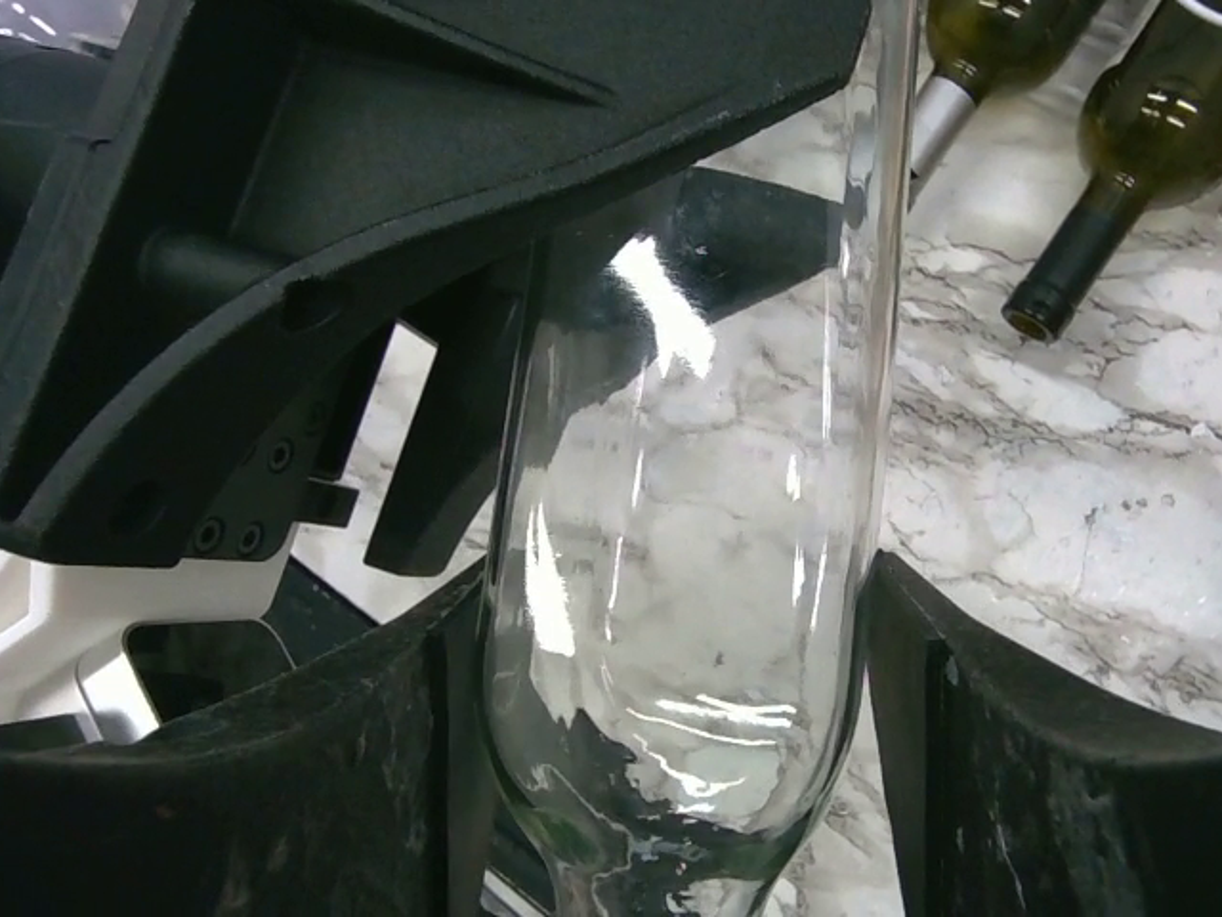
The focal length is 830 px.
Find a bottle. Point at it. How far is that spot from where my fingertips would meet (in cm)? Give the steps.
Where the fingertips would meet: pixel (697, 569), depth ~ 14.9 cm
Bottle: pixel (1179, 104), depth ~ 35.4 cm
Ahead = object depth - fingertip depth = 35.4 - 14.9 = 20.5 cm
Right of the fingertips ~ 20.0 cm
Down from the fingertips ~ -17.4 cm
Distance = sqrt(ahead**2 + right**2 + down**2) = sqrt(20.5**2 + 20.0**2 + (-17.4)**2) = 33.5 cm
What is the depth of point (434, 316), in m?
0.18
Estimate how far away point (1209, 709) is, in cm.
37.3
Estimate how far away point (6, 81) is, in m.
0.13
